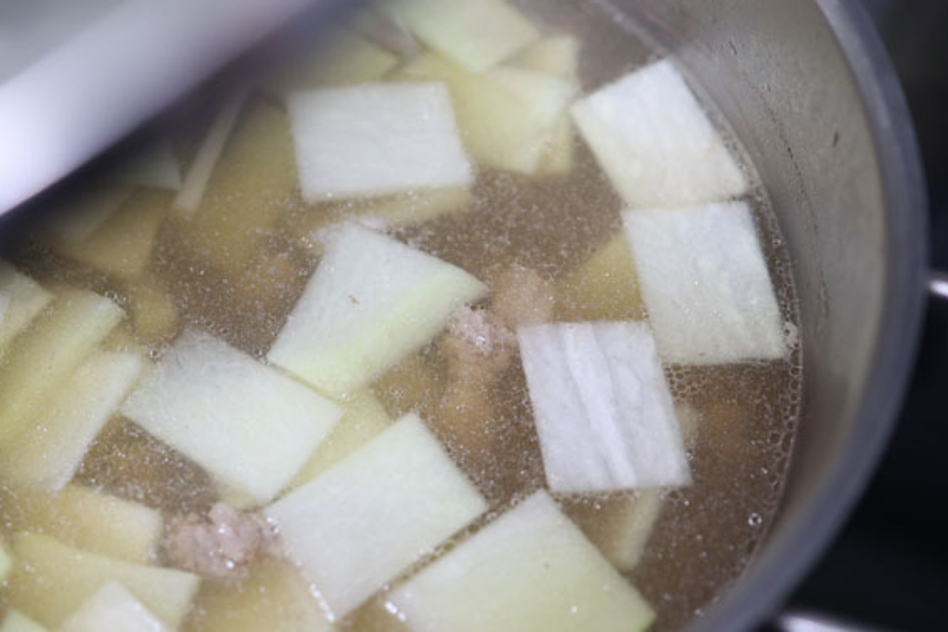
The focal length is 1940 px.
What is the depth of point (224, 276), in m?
0.369
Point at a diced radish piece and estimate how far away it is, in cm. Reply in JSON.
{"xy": [522, 614], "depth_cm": 32.5}
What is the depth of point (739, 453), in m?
0.350
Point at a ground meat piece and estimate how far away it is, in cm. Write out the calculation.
Pixel: (474, 377)
Endpoints: (467, 448), (480, 310)
Size in the image = √((480 − 467)² + (448 − 310)²) = 139 px
True size ≈ 2.6 cm
Distance = focal length × true size ÷ size in the image = 1940 × 2.6 ÷ 139 = 36.3 cm
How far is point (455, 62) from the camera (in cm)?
40.2
